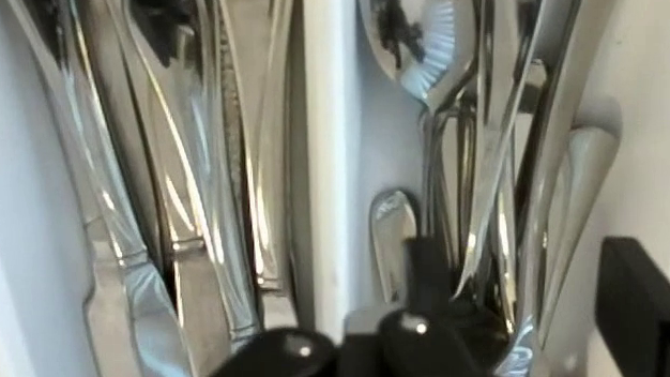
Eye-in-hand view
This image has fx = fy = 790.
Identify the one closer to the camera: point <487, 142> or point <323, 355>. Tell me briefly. Point <323, 355>, I think.
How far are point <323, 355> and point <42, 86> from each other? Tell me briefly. About 0.133 metres apart.
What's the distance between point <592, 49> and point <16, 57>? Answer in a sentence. I get 0.148 metres.
